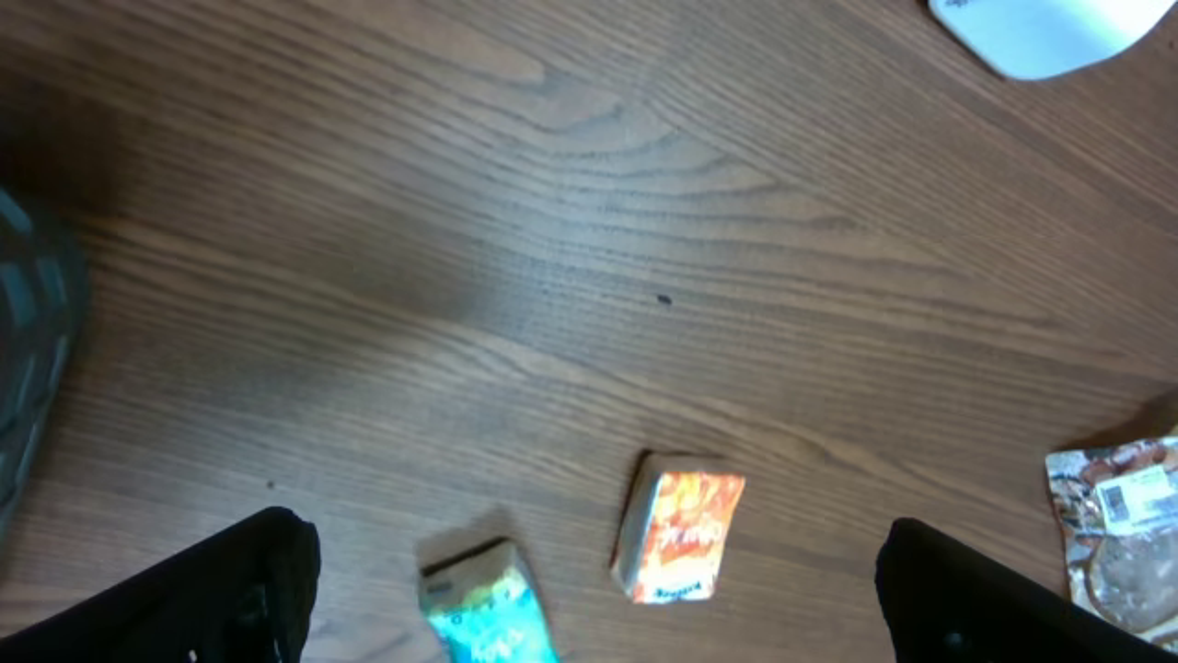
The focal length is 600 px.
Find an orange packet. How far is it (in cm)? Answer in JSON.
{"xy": [685, 496], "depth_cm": 30.4}
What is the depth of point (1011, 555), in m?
0.427
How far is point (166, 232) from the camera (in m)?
0.235
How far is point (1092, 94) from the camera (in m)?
0.353
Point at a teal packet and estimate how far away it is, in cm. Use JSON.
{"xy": [481, 601], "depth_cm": 27.9}
